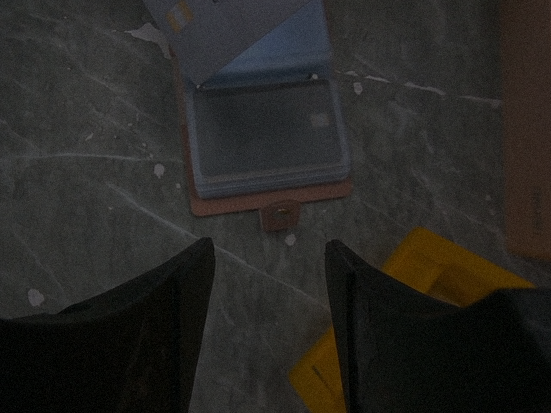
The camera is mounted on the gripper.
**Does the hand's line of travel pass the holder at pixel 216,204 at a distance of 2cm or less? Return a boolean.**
False

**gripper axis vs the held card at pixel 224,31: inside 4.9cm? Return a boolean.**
False

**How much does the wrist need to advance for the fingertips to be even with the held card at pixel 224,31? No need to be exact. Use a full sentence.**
Depth-wise, along the approach, the held card at pixel 224,31 lies in front of the fingers by 6cm.

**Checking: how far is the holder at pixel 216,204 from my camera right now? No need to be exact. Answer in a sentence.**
The distance from the camera to the holder at pixel 216,204 comes out to 21cm.

